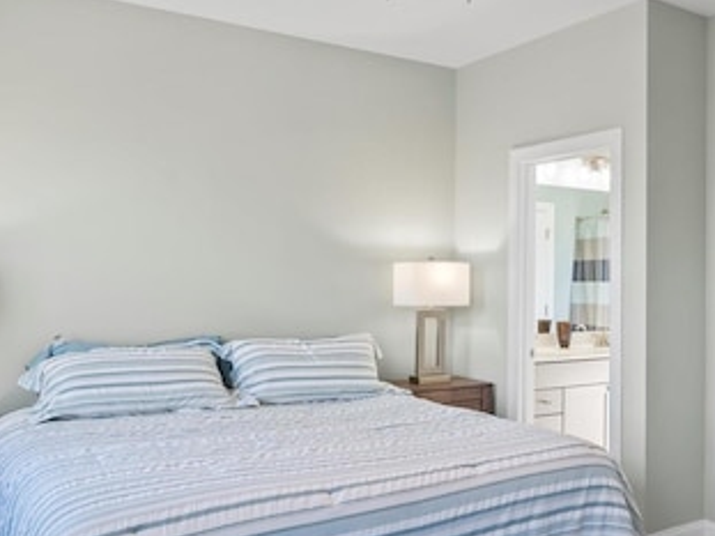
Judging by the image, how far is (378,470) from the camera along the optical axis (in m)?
2.45

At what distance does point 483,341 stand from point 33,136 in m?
2.62

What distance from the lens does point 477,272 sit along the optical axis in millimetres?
4868

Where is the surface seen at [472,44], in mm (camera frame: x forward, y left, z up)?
(4591, -667, 1269)

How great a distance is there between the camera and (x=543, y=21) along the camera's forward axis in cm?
413

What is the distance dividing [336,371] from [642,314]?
4.90ft

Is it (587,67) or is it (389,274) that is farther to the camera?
(389,274)

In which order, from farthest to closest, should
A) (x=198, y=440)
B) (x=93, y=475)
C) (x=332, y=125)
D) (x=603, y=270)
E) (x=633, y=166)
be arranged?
(x=603, y=270) > (x=332, y=125) > (x=633, y=166) > (x=198, y=440) > (x=93, y=475)

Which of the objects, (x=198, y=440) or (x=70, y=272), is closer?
(x=198, y=440)

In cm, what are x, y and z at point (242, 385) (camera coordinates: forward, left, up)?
(387, 52, -55)

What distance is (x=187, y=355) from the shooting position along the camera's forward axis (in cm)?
378

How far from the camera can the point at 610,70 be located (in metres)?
3.90

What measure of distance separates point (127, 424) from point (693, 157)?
2841 millimetres

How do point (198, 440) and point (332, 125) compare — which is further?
point (332, 125)

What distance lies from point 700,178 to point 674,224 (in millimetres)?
306

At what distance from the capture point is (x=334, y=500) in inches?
90.1

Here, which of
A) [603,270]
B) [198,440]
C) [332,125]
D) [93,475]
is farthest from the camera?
[603,270]

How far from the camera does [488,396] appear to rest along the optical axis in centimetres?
459

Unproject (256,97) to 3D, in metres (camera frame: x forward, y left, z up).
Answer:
(4.47, 0.52, 0.91)

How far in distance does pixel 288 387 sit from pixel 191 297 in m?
0.80

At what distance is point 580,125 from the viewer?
4.07 meters

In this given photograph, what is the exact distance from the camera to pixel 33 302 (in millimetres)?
3930

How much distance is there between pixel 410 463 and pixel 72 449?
3.78ft
